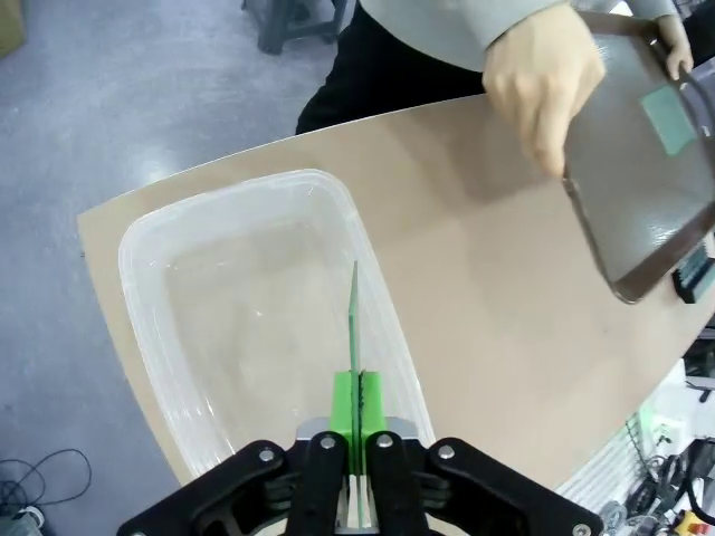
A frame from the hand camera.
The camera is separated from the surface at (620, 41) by 36 centimeters.
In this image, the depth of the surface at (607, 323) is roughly 56 centimeters.
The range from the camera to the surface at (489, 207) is 51 centimeters.
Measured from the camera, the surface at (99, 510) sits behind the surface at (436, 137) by 53 centimeters.
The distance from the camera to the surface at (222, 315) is 40 centimeters.
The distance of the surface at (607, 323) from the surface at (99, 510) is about 158 centimeters.
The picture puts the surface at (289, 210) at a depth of 40 centimeters.
